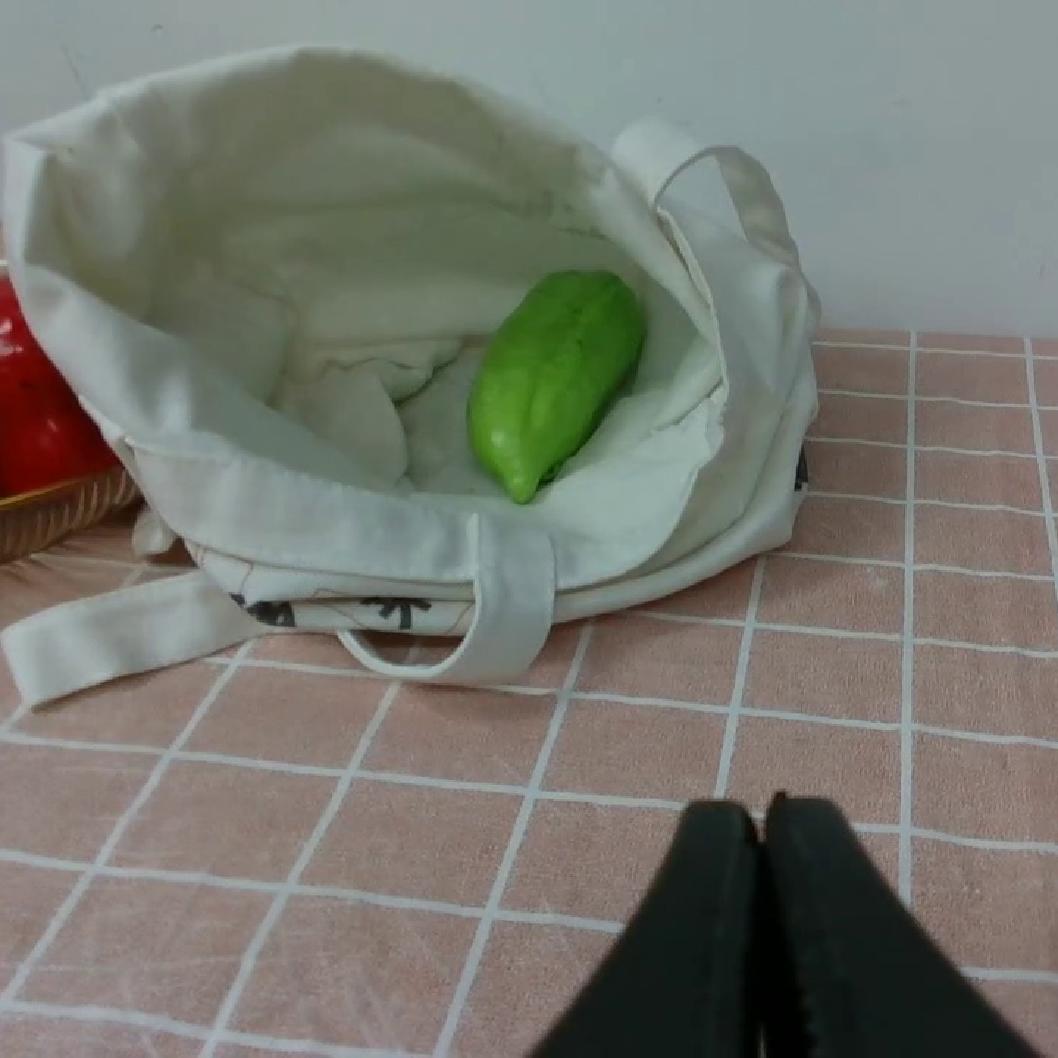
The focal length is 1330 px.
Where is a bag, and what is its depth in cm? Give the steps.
Pixel: (232, 484)
Endpoints: (71, 382), (810, 344)
Apparent size = √((810 - 71)² + (382 - 344)²) = 740 px
True size ≈ 21.3 cm
Distance = focal length × true size / apparent size = 1330 × 21.3 / 740 = 38.3 cm
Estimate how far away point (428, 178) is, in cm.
40.5
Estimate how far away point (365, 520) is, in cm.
36.3
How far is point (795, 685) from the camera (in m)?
0.381
